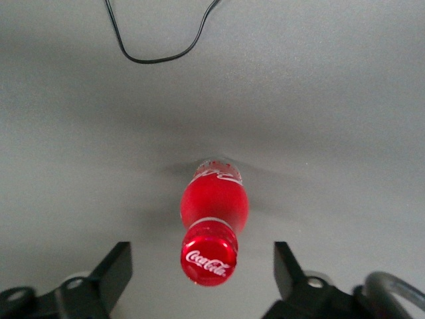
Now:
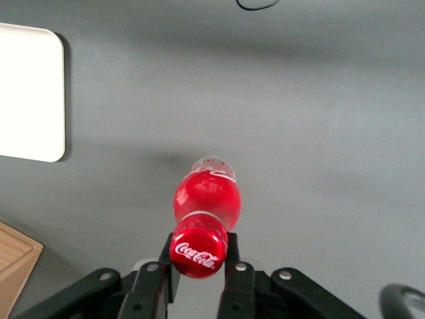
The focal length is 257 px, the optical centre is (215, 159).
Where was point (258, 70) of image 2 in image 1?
[158, 159]
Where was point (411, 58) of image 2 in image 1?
[414, 146]
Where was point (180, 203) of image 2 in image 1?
moved
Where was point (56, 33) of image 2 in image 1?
out of view
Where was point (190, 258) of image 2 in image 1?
moved
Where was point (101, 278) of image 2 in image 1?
on the gripper
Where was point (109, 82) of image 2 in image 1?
out of view
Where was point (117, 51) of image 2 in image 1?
out of view
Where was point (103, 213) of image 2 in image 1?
out of view
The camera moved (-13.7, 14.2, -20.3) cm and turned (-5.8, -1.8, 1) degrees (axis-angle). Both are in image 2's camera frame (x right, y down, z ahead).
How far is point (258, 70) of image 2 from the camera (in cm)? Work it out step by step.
Same point in image 1: (158, 159)
Lens distortion: small
With the camera's turn undone = (158, 159) rotated by (5.8, 1.8, -1) degrees = (166, 134)
Disparity in x = 166 - 258 = -92 px
Pixels from centre = 166 - 215 = -49 px
Depth = (focal length * move right - pixels from centre * move ahead) / disparity = (257 * (-13.7) - (-49) * (-20.3)) / (-92) = (-3520.9 - 994.7) / (-92) = -4515.6 / (-92) = 49.1 cm
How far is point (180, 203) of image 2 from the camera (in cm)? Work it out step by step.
Same point in image 1: it moved, so can't triangulate
Depth: about 17.6 cm
